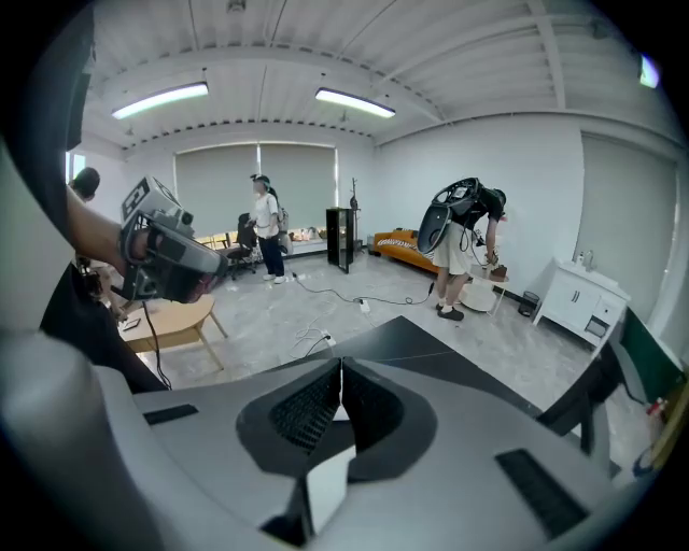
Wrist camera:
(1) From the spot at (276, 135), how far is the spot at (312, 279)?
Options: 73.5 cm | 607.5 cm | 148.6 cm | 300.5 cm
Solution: 300.5 cm
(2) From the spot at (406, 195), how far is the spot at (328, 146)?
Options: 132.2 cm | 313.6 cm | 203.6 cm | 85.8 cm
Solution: 203.6 cm
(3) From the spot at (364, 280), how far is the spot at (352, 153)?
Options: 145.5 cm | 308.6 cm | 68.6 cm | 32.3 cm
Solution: 308.6 cm
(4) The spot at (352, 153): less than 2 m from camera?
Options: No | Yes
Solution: No
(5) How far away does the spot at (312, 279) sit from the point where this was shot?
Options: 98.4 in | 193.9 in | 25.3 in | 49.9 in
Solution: 98.4 in
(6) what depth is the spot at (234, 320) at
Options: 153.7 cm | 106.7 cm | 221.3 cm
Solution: 153.7 cm
